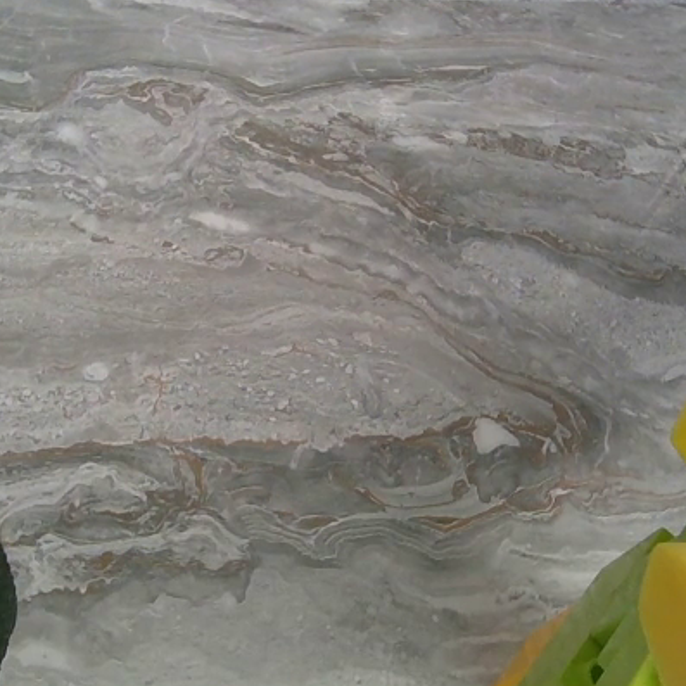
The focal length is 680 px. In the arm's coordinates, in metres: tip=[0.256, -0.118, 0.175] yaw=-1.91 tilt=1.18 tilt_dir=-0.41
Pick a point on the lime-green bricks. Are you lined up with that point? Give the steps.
Lime-green bricks: at (607, 654)
Spot straight below the gripper: below the picture
Error right in the picture ≈ 0.076 m
Error up in the picture ≈ 0.011 m
Picture right, in the arm's axes = (cos(yaw), sin(yaw)) = (cos(-1.91), sin(-1.91)) = (-0.333, -0.943)
Picture up, in the arm's axes = (-sin(yaw), cos(yaw)) = (0.943, -0.333)
Move = error right × picture right + error up × picture up = 0.076 × (-0.333, -0.943) + 0.011 × (0.943, -0.333) = (-0.015, -0.075) m
Target = tip + move = (0.256, -0.118) + (-0.015, -0.075) = (0.241, -0.193) m
Length of the move = √((-0.015)² + (-0.075)²) = 0.076 m
Lined up (within 0.02 m)? 0.076 ≥ 0.02, so no
